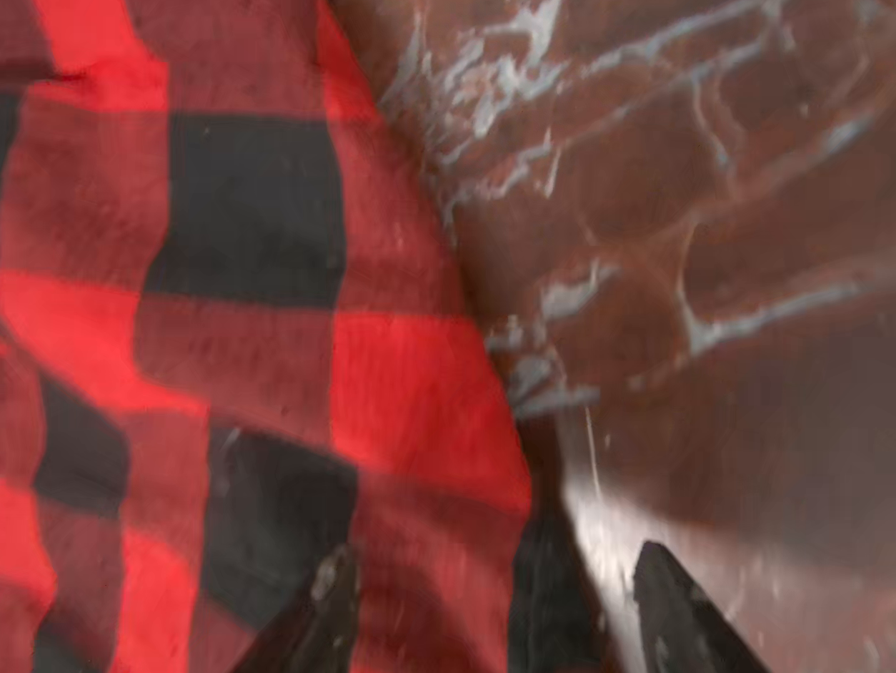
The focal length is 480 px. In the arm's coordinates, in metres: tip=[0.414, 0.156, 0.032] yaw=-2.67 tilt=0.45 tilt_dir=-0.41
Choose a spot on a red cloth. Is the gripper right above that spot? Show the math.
Red cloth: pixel (158, 376)
Spot straight below the gripper: (498, 535)
Gap right in the image ≈ -0.070 m
Gap up in the image ≈ 0.031 m
Image right, in the arm's axes = (cos(yaw), sin(yaw)) = (cos(-2.67), sin(-2.67)) = (-0.891, -0.454)
Image up, in the arm's axes = (-sin(yaw), cos(yaw)) = (0.454, -0.891)
Move = gap right * image right + gap up * image up = -0.070 * (-0.891, -0.454) + 0.031 * (0.454, -0.891) = (0.076, 0.004) m
Target = tip + move = (0.414, 0.156) + (0.076, 0.004) = (0.490, 0.160) m
Length of the move = sqrt(0.076^2 + 0.004^2) = 0.076 m
Lined up (within 0.02 m)? 0.076 >= 0.02, so no
